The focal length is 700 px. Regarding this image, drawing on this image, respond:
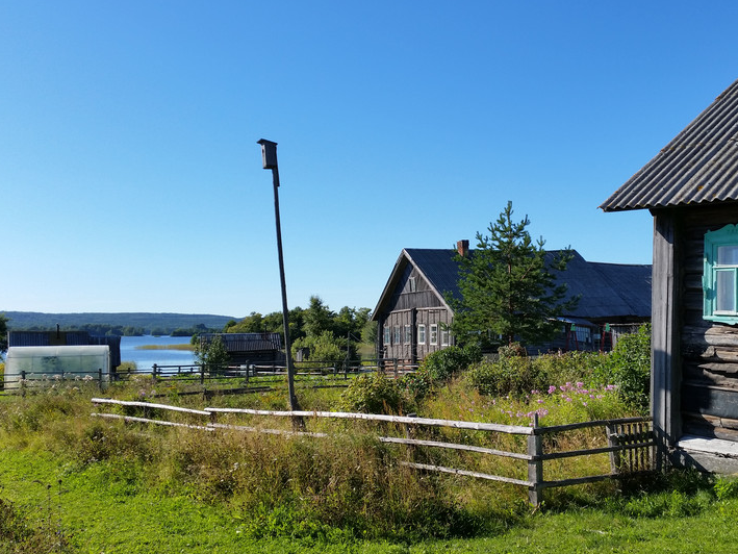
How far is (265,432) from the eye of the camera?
10.2 meters

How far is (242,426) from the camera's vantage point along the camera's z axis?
10.8m

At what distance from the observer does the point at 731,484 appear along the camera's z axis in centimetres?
923

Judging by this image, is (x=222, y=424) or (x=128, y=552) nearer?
(x=128, y=552)

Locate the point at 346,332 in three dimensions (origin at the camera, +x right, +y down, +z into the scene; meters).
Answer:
(-1.96, 4.89, 61.43)

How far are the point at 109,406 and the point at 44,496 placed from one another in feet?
17.8

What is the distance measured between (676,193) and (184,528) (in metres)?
8.29

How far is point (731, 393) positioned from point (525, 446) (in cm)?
319

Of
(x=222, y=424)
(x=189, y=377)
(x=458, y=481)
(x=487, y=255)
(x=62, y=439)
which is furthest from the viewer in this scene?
(x=189, y=377)

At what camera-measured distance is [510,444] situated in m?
10.8

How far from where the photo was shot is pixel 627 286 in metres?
37.1

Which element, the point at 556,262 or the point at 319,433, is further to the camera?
the point at 556,262

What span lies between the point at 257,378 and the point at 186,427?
87.0 ft

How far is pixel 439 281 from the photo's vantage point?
3363 cm

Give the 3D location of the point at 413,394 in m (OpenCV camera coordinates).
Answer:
(1.08, 2.81, 16.68)

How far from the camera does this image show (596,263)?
126 feet

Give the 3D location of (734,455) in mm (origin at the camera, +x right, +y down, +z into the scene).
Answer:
(5184, 2537, 9577)

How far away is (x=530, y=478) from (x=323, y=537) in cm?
277

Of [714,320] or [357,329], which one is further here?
[357,329]

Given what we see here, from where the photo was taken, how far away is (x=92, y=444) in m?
13.2

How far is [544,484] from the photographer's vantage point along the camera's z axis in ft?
28.9

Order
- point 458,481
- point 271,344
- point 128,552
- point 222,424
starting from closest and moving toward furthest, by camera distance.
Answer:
point 128,552 → point 458,481 → point 222,424 → point 271,344

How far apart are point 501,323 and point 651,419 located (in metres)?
15.5
